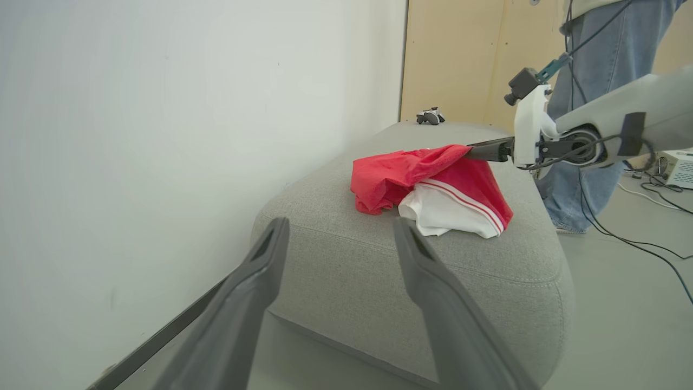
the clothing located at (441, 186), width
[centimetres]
around 13.5 cm
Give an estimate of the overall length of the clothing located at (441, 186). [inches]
around 9.5 in
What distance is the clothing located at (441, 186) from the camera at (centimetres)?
around 41.0 cm
